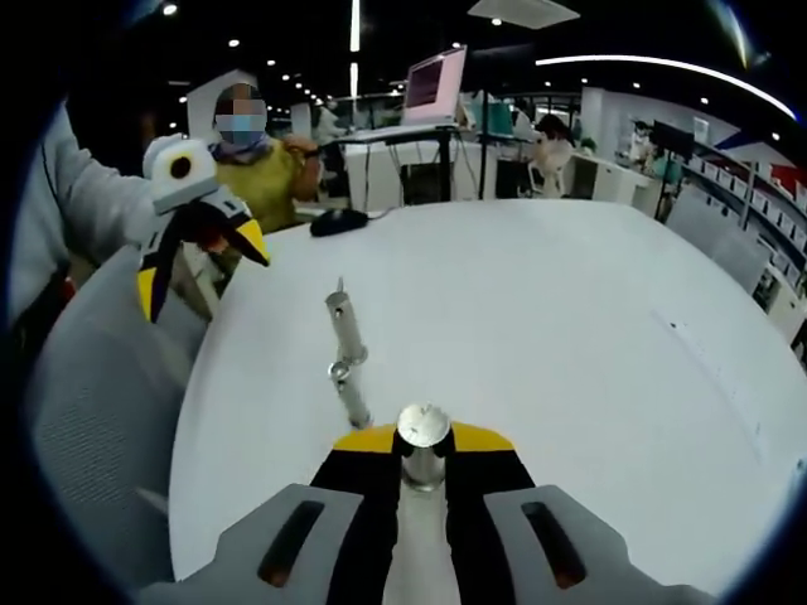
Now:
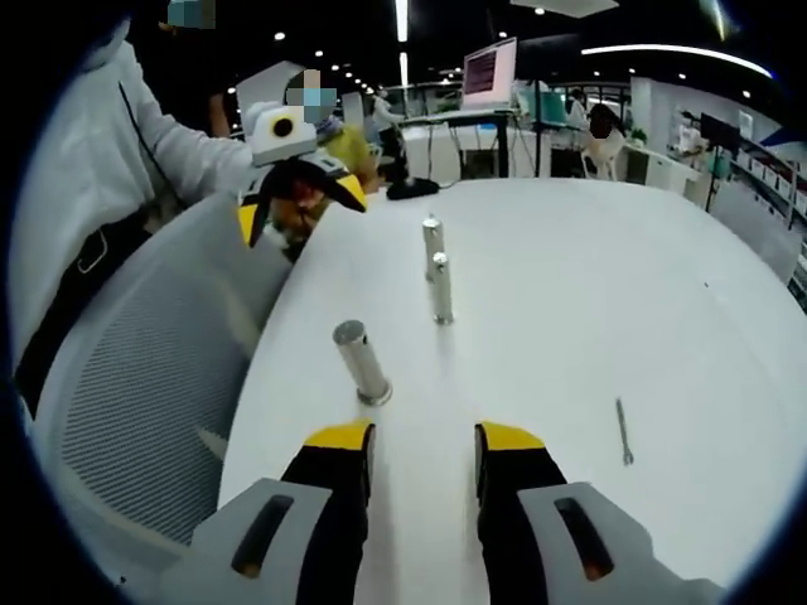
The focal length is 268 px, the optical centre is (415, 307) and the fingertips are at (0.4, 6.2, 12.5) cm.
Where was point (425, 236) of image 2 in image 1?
[332, 314]
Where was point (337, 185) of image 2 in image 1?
[237, 234]
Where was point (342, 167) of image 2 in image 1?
[244, 209]
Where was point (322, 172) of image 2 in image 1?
[223, 216]
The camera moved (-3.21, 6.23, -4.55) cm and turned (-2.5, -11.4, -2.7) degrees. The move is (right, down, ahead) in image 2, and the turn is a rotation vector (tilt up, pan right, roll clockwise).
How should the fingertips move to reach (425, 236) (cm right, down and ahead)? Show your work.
Same point in image 1: (332, 314)
Lens distortion: small
Without the rotation = (332, 314) rotated by (2.5, 11.4, 2.7) degrees = (388, 300)
Disparity in y = 300 - 236 = 64 px
Pixels from centre = 300 - 307 = -7 px
Depth = (focal length * move down - pixels from centre * move ahead) / disparity = (268 * 6.23 - (-7) * (-4.55)) / 64 = (1669.64 - 31.85) / 64 = 1637.79 / 64 = 25.6 cm
Right of the camera = (x - centre x) * depth / focal length = (425 - 415) * 25.6 / 268 = 1.0 cm
Down from the camera = (y - centre y) * depth / focal length = (236 - 307) * 25.6 / 268 = -6.8 cm
Offset = (right, down, depth) - fingertips = (1.0, -6.8, 25.6) - (0.4, 6.2, 12.5) = (0.6, -13.0, 13.1) cm
Between the fingers? no
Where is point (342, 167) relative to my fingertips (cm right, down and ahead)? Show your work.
Same point in image 1: (244, 209)
Lens distortion: too large to triangulate
Depth ~ 24.8 cm
Right of the camera ~ -7.8 cm
Down from the camera ~ -14.8 cm
Offset = (right, down, depth) - fingertips = (-7.8, -14.8, 24.8) - (0.4, 6.2, 12.5) = (-8.2, -21.0, 12.3) cm
Between the fingers? no
